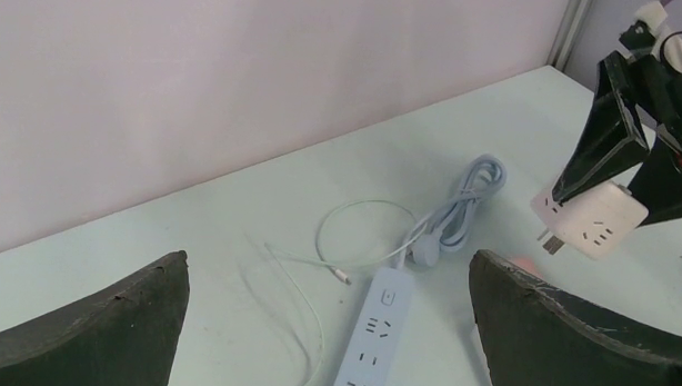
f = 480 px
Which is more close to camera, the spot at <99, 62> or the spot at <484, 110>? The spot at <99, 62>.
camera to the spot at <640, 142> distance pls 0.336 m.
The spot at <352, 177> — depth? 0.655 m.
